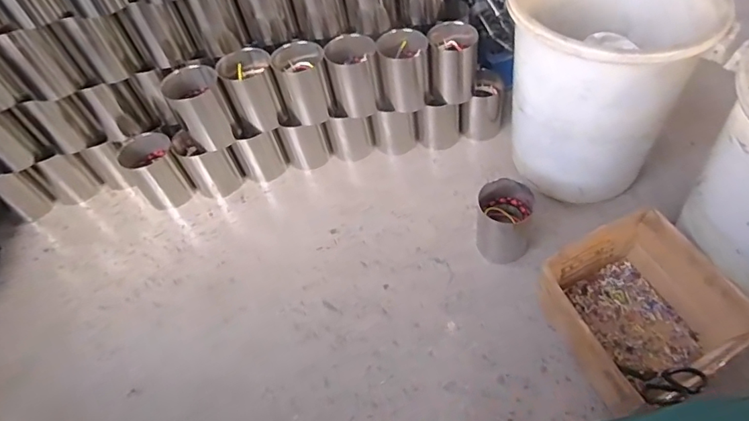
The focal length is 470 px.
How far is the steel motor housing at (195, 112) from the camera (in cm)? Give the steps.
Edges: (183, 67), (214, 151)
Actual span: about 21.3 cm
Span in the image = sqrt((214 - 183)^2 + (151 - 67)^2) = 90 px
Distance = focal length * actual span / span in the image = 470 * 21.3 / 90 = 111.2 cm
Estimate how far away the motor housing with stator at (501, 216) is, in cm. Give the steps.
Edges: (507, 178), (499, 264)
Actual span: about 19.5 cm
Span in the image = sqrt((507 - 499)^2 + (264 - 178)^2) = 86 px
Distance = focal length * actual span / span in the image = 470 * 19.5 / 86 = 106.6 cm
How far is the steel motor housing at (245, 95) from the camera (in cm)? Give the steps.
Edges: (244, 48), (261, 133)
Actual span: about 21.2 cm
Span in the image = sqrt((261 - 244)^2 + (133 - 48)^2) = 87 px
Distance = focal length * actual span / span in the image = 470 * 21.2 / 87 = 114.5 cm
